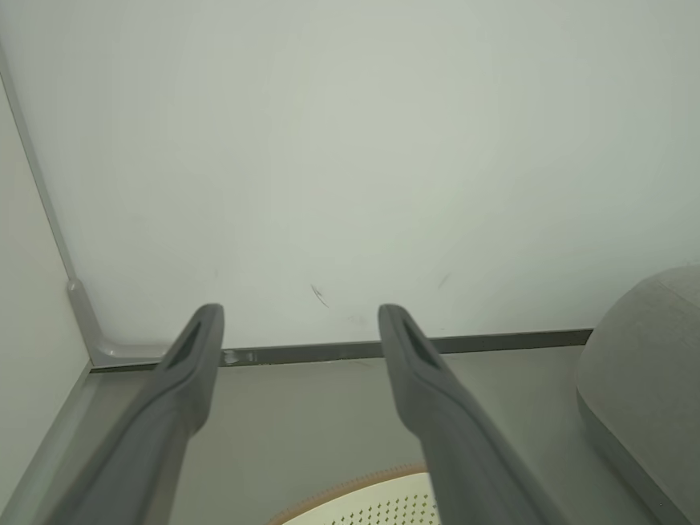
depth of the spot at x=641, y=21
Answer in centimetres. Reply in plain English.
The distance from the camera to the spot at x=641, y=21 is 67.8 centimetres.
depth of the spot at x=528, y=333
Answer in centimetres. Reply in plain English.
The distance from the camera to the spot at x=528, y=333 is 93.5 centimetres.
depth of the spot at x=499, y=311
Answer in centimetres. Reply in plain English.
The distance from the camera to the spot at x=499, y=311 is 89.6 centimetres.
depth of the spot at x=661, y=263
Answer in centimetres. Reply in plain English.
The distance from the camera to the spot at x=661, y=263 is 89.3 centimetres.
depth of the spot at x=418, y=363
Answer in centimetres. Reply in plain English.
The distance from the camera to the spot at x=418, y=363 is 8.9 centimetres.
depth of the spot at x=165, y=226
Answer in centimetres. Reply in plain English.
The distance from the camera to the spot at x=165, y=226 is 70.6 centimetres.
